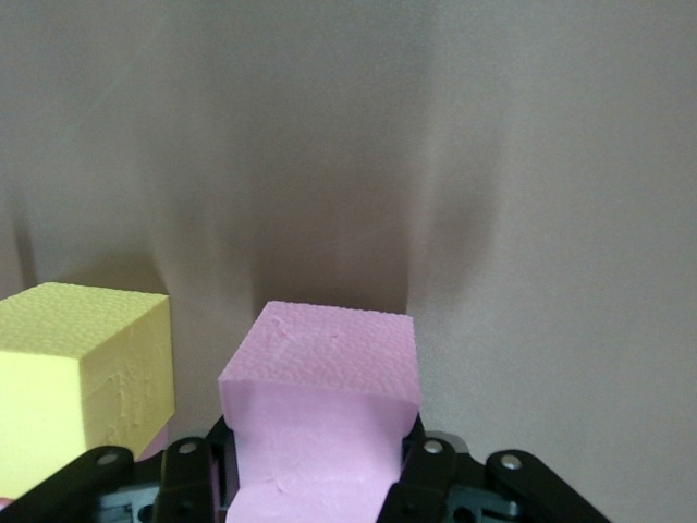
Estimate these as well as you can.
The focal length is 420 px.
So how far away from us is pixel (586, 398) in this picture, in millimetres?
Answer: Looks like 188 mm.
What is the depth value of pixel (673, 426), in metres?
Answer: About 0.188 m from the camera.
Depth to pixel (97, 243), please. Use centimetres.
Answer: It's roughly 18.9 cm from the lens.
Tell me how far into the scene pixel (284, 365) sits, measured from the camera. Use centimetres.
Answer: About 12.6 cm.
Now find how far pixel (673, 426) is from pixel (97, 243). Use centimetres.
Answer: I get 27.2 cm.
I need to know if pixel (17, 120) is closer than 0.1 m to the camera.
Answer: no
